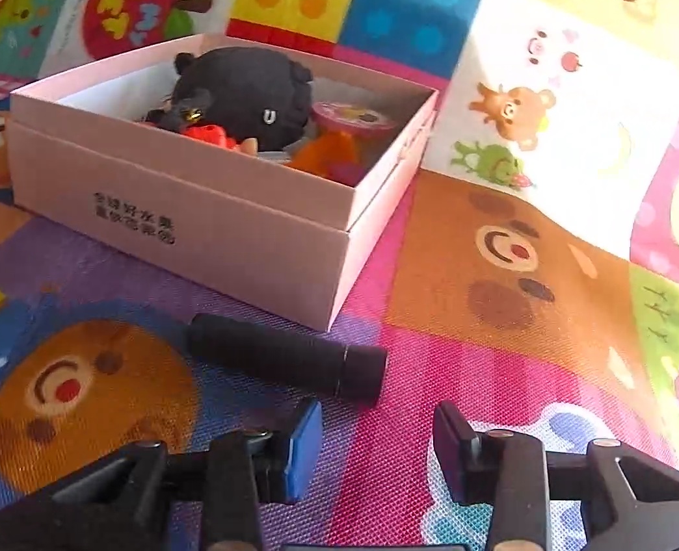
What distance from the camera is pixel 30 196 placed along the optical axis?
0.222 metres

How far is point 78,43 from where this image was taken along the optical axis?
39.1 cm

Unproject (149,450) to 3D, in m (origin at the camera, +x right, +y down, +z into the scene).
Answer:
(-0.038, 0.034, 0.086)

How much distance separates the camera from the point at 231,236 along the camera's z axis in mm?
187

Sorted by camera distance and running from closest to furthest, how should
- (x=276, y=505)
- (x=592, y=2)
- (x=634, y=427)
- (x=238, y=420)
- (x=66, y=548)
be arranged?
(x=66, y=548) → (x=276, y=505) → (x=238, y=420) → (x=634, y=427) → (x=592, y=2)

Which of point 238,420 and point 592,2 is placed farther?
point 592,2

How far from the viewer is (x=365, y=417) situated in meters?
0.173

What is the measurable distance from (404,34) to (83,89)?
248mm

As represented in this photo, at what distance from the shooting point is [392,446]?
0.164 m

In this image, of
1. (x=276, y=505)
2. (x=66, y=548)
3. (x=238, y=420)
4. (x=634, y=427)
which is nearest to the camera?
(x=66, y=548)

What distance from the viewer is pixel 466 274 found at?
257 mm

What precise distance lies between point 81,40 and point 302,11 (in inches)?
8.90

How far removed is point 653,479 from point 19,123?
283mm

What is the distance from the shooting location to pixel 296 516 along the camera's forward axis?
5.42 inches

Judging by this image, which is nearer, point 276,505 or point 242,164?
point 276,505

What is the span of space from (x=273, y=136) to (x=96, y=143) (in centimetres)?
11.4

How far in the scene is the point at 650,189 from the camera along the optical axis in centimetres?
36.3

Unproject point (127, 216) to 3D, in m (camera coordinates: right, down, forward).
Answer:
(-0.095, -0.027, 0.200)

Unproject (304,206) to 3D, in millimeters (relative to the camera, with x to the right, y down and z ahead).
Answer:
(-13, -25, 173)

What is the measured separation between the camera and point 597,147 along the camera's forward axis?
361mm

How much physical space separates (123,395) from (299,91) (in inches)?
7.93

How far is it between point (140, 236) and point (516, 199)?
280mm

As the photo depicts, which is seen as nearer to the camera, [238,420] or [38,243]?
[238,420]
